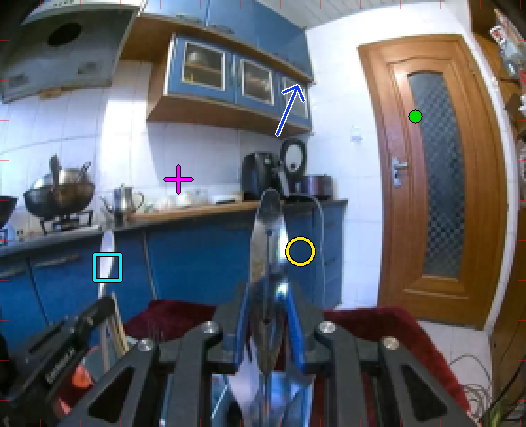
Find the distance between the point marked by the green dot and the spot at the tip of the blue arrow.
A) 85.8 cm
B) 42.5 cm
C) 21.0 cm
A
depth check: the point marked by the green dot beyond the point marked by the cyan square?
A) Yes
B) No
A
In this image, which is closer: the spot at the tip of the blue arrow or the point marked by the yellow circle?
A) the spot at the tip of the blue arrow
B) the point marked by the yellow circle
B
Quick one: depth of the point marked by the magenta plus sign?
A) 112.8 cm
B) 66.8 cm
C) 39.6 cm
A
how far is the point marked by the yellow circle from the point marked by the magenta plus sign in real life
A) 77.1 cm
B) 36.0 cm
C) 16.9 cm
A
